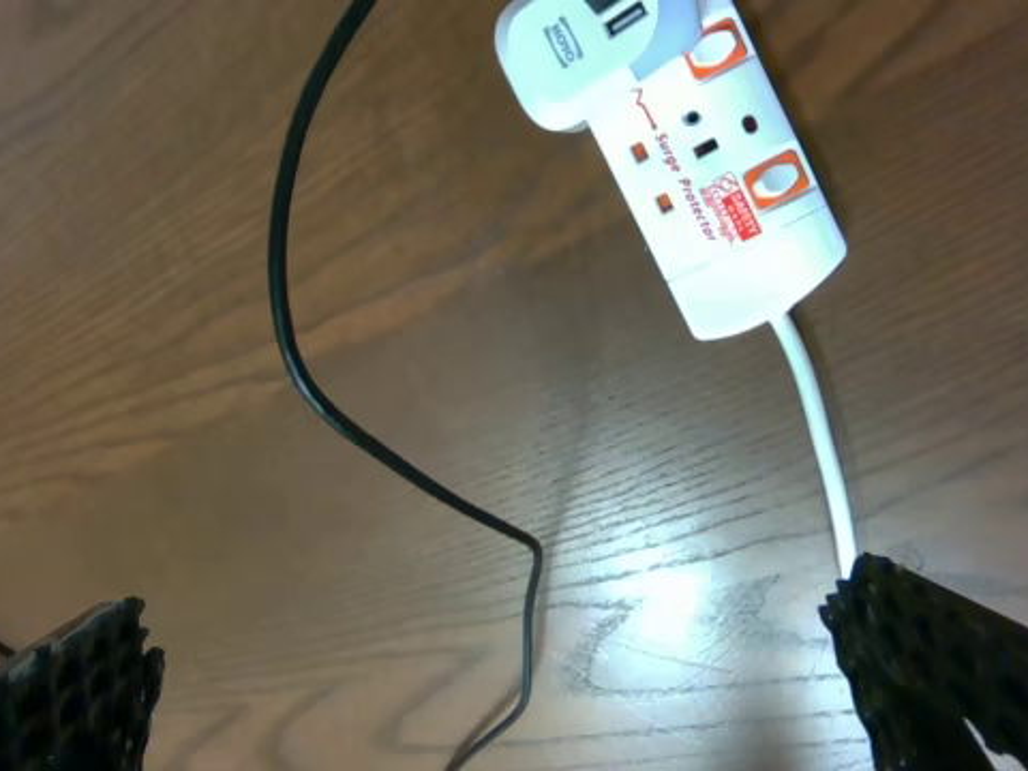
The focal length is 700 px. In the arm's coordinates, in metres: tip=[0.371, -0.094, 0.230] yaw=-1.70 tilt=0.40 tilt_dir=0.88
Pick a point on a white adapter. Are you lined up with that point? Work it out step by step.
White adapter: pixel (635, 67)
Going straight down, the gripper lands at: (646, 352)
Gap right in the image: about -0.004 m
Gap up in the image: about 0.108 m
Image right, in the arm's axes = (cos(yaw), sin(yaw)) = (cos(-1.70), sin(-1.70)) = (-0.129, -0.992)
Image up, in the arm's axes = (-sin(yaw), cos(yaw)) = (0.992, -0.129)
Move = gap right * image right + gap up * image up = -0.004 * (-0.129, -0.992) + 0.108 * (0.992, -0.129) = (0.108, -0.010) m
New position = tip + move = (0.371, -0.094) + (0.108, -0.010) = (0.479, -0.104) m
Distance to move = sqrt(0.108^2 + (-0.010)^2) = 0.108 m
Lined up (within 0.02 m)? 0.108 >= 0.02, so no
